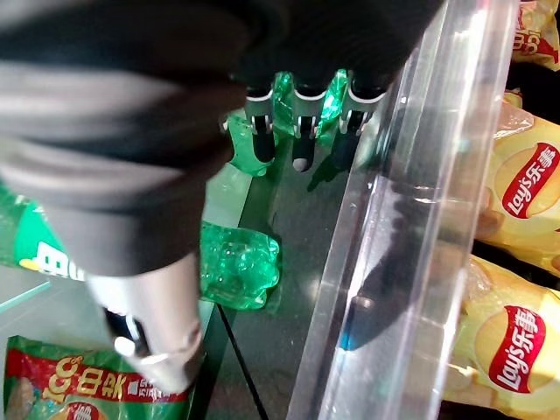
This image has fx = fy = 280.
The spot at (147, 84) vs the spot at (37, 346), which is nearer the lens?
Answer:
Depth-wise, of the spot at (147, 84) and the spot at (37, 346), the nearer is the spot at (147, 84).
Camera distance of the spot at (364, 299)?
Answer:
The spot at (364, 299) sits 11.9 cm from the camera.
How far away does the spot at (120, 311) sit from the point where this was shot?
Answer:
From the viewpoint of this photo, the spot at (120, 311) is 6.7 cm away.
From this vantage point, how far off is the spot at (166, 237)?
Answer:
The camera is separated from the spot at (166, 237) by 6.0 cm.
i need the depth for the spot at (91, 393)
Answer:
The spot at (91, 393) sits 28.9 cm from the camera.
What's the camera depth reading for the spot at (408, 22)?
Answer:
In this image, the depth of the spot at (408, 22) is roughly 6.6 cm.
